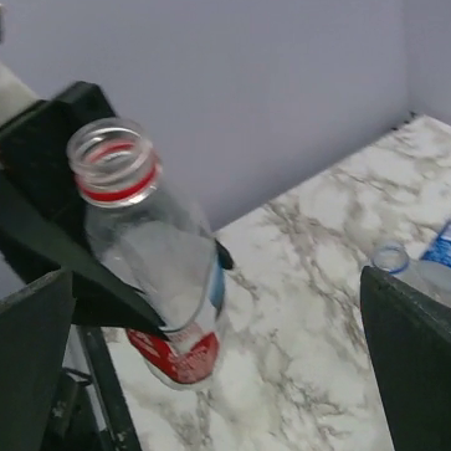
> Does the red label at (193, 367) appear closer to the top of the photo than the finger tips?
no
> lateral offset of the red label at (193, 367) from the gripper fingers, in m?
left by 0.016 m
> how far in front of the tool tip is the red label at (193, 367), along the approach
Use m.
0.024 m
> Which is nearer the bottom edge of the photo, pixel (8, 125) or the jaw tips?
the jaw tips
